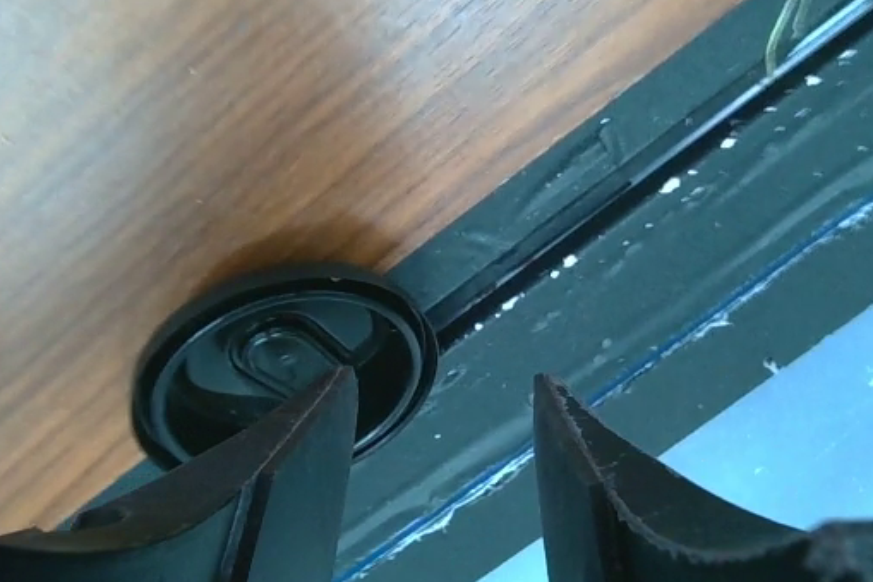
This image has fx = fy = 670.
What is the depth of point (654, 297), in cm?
24.7
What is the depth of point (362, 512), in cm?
25.8
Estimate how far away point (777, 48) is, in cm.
21.6
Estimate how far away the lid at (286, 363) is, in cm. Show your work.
True span ≈ 8.7 cm
Endpoints: (138, 371), (436, 355)
Span in pixels = √((436 - 138)² + (371 - 355)²) = 298 px
Depth = focal length · true span / span in pixels = 670 · 8.7 / 298 = 19.6 cm
